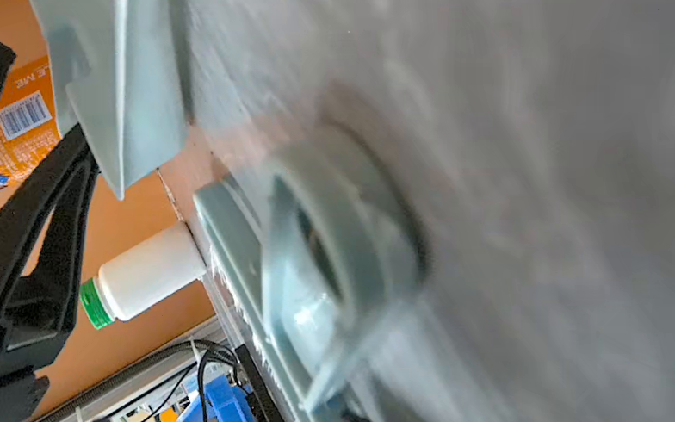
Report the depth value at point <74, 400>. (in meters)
0.792 meters
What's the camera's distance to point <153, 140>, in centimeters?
14.7 centimeters
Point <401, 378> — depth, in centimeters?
8.8 centimeters
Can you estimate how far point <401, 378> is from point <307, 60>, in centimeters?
4.7 centimeters
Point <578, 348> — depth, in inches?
1.7 inches
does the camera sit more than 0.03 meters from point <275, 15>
Yes
